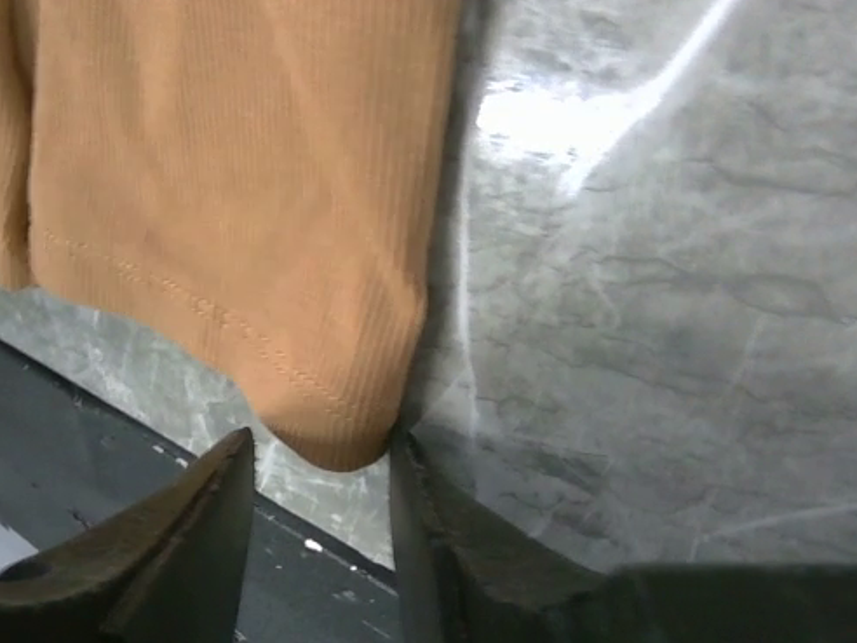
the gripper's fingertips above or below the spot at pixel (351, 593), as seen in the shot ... Above
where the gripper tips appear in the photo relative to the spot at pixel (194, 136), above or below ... Below
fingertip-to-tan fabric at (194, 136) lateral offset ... Left by 2.4 centimetres
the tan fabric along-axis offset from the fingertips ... 3.5 centimetres
